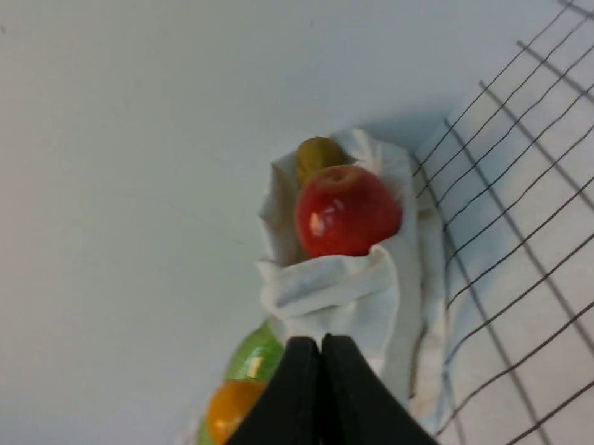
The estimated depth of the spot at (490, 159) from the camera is 0.52 metres.
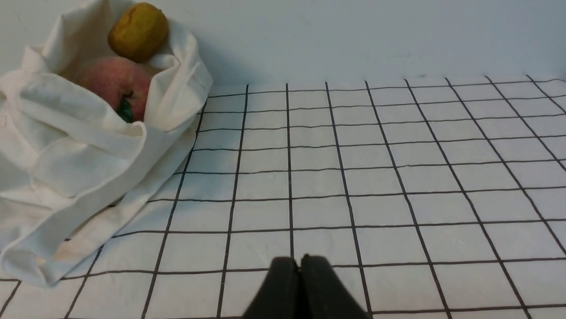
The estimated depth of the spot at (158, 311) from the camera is 0.31 metres.
